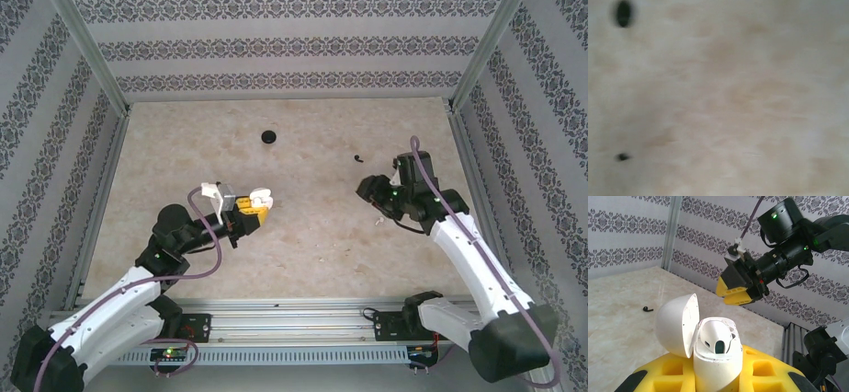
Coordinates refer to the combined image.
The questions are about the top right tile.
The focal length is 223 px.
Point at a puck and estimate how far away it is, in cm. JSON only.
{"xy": [622, 13], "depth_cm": 41.2}
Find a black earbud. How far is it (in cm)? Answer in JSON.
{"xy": [623, 156], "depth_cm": 44.3}
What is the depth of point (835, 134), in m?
0.219
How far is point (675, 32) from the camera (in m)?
0.344
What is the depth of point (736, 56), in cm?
28.2
